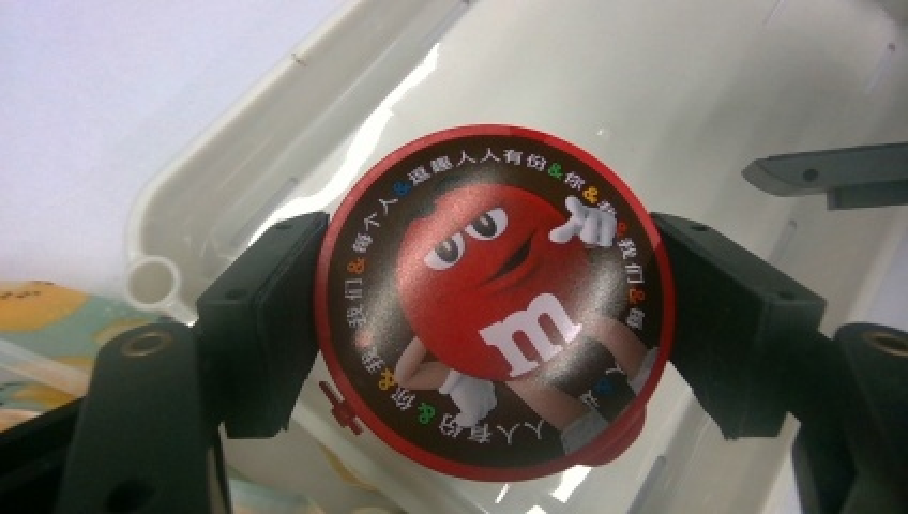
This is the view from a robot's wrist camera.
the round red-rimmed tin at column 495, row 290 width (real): 7 centimetres
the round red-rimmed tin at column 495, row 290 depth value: 9 centimetres
